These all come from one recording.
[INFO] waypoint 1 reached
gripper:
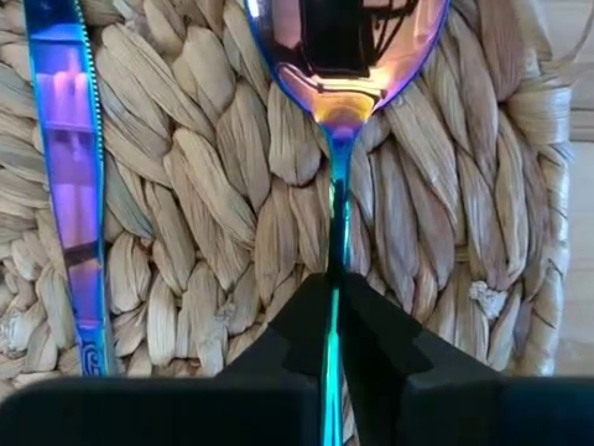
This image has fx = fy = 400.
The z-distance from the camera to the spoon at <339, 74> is 4 inches.
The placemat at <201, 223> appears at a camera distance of 5 inches.
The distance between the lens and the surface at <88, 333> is 5 inches.
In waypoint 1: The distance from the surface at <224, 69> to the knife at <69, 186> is 2 inches.
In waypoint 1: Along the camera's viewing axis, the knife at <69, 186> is 5 inches out.
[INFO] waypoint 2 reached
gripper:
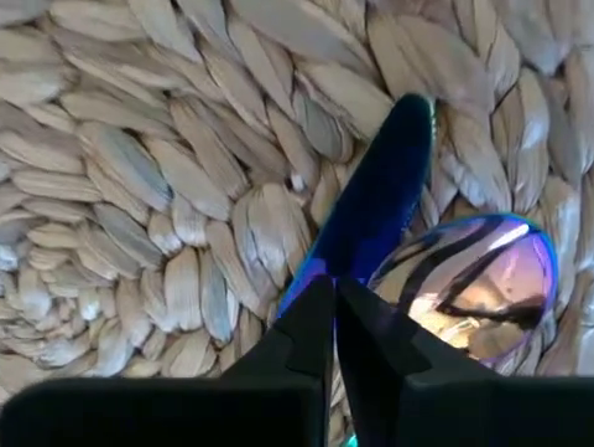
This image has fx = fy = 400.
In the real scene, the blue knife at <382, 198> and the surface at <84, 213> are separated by 4 inches, point to point.
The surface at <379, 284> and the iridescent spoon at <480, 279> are 1 inch apart.
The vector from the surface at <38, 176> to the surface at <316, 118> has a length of 3 inches.
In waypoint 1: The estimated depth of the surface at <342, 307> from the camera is 4 inches.
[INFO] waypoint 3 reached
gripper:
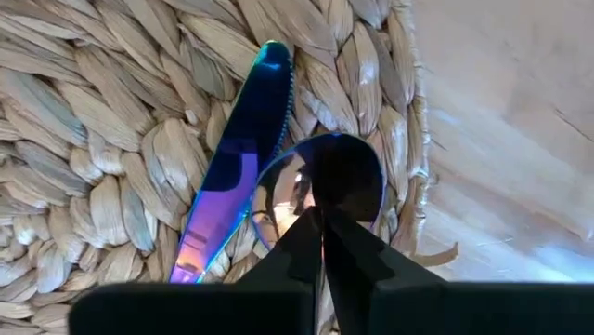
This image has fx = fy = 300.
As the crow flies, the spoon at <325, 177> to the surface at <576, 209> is 5 inches.
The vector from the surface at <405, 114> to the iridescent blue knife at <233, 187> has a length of 3 inches.
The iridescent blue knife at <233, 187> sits 4 inches from the camera.
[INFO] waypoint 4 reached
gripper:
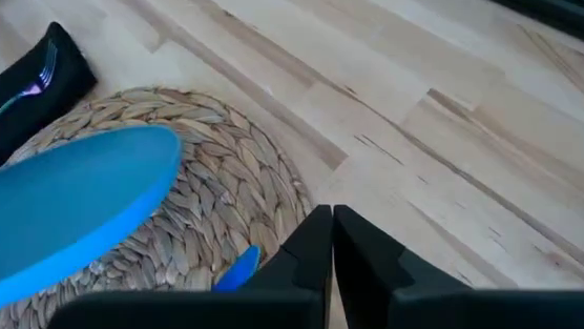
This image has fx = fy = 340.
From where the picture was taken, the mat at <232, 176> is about 11 inches away.
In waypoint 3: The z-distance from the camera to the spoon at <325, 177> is 4 inches.
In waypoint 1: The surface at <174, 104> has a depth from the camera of 4 inches.
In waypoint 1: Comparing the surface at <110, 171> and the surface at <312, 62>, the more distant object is the surface at <110, 171>.
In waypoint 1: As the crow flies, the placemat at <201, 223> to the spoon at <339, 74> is 2 inches.
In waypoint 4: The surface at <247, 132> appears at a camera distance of 12 inches.
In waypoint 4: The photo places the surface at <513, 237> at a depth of 9 inches.
